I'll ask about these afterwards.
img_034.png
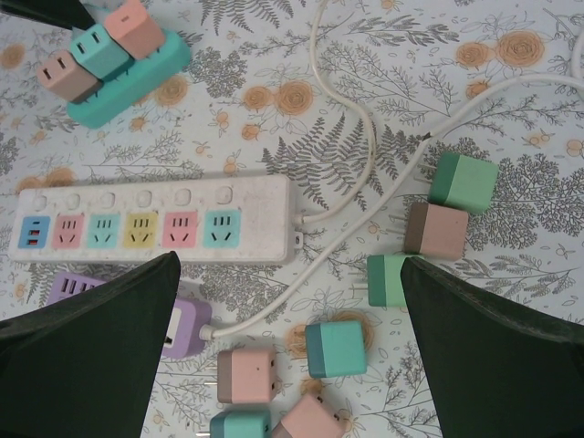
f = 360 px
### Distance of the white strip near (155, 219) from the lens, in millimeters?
339mm

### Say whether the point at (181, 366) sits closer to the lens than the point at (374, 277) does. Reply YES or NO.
NO

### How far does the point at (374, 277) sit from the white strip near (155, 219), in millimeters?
208mm

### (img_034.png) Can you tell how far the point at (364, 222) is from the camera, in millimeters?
310mm

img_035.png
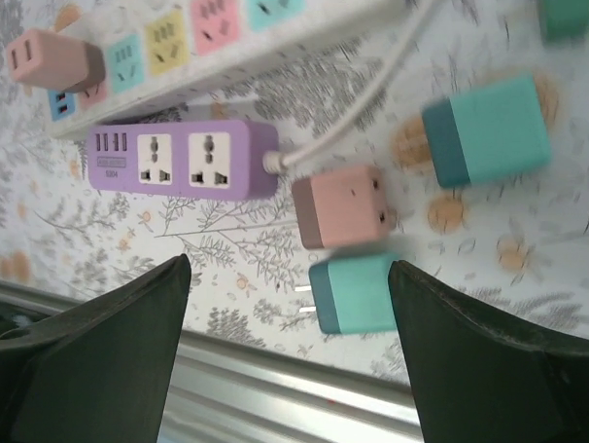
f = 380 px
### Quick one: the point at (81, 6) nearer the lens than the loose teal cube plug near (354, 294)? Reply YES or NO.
NO

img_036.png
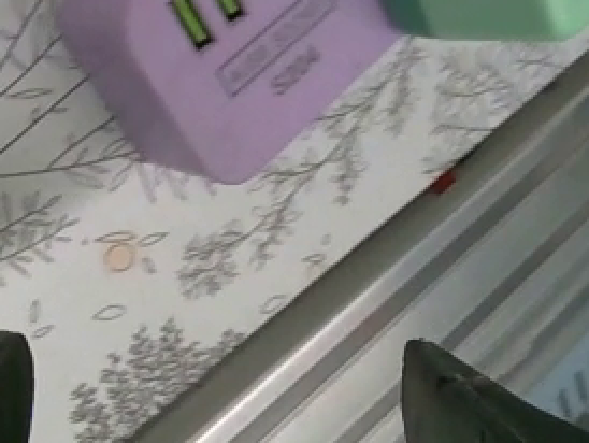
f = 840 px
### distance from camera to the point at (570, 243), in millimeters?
322mm

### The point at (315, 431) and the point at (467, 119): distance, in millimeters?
108mm

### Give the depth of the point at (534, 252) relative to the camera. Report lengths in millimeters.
309mm

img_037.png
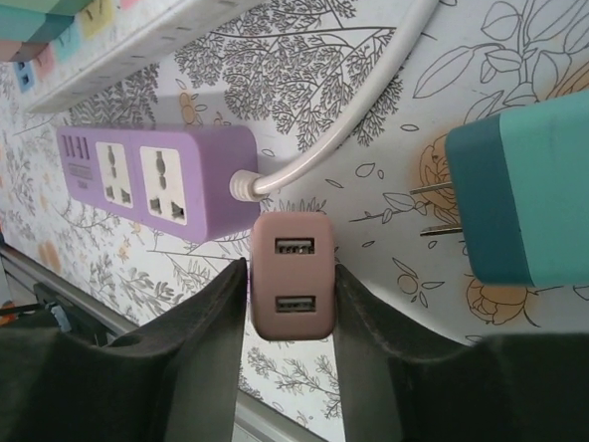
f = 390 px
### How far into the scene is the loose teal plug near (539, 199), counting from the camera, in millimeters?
83mm

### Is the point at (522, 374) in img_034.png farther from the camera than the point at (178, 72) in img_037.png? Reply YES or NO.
NO

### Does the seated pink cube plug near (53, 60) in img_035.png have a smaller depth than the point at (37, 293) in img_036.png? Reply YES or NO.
NO

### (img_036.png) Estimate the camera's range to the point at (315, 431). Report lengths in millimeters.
260mm

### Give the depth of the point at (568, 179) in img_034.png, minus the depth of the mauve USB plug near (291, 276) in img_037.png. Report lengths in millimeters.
171mm

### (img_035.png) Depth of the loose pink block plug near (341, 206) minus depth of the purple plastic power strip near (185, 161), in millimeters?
-47mm

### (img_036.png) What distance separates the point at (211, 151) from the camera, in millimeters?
178mm

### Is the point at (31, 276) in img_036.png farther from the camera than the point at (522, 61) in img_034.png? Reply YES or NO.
NO

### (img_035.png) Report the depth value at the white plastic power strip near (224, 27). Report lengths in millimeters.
220mm

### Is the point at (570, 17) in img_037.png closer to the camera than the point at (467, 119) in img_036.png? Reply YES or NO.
YES

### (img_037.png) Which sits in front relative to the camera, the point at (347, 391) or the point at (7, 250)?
the point at (347, 391)

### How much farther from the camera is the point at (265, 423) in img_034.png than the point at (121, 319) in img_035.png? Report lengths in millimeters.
196mm

